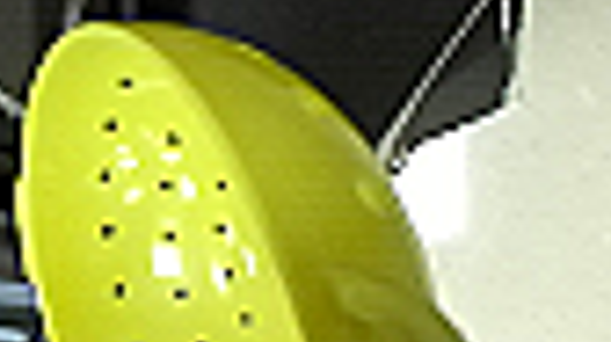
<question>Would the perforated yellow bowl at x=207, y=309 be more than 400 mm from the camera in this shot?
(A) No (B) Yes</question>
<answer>A</answer>
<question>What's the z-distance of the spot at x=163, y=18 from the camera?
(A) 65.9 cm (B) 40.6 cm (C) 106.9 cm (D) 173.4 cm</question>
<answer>B</answer>
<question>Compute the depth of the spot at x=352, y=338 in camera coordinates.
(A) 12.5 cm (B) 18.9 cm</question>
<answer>A</answer>
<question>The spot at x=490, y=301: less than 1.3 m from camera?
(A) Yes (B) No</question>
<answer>A</answer>
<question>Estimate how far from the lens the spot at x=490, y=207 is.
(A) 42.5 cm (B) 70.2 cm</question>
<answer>B</answer>
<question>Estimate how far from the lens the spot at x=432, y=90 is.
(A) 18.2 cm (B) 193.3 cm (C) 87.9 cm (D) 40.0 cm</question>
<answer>D</answer>
